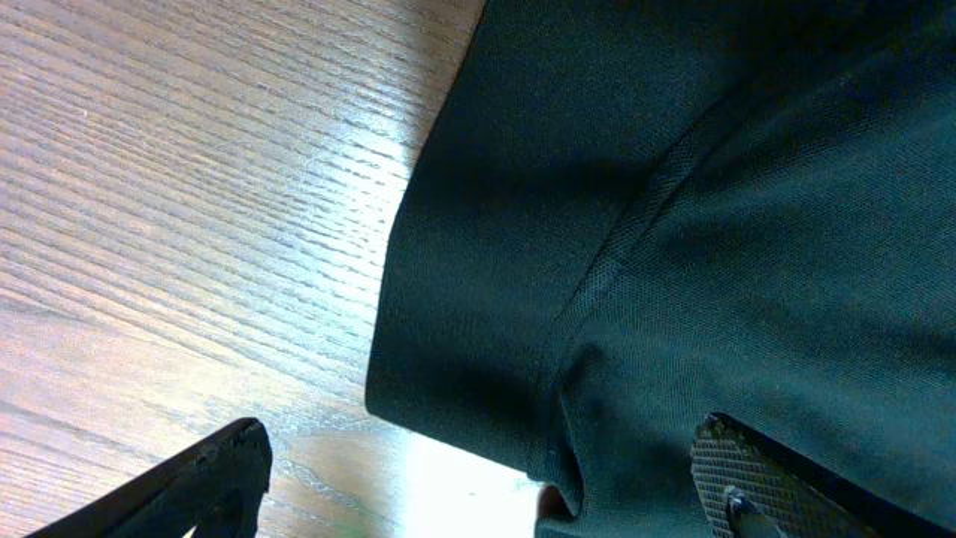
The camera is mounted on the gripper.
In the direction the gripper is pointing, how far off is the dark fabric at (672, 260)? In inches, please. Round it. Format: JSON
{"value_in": 3}

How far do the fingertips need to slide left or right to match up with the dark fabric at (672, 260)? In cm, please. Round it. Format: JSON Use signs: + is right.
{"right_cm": 6}

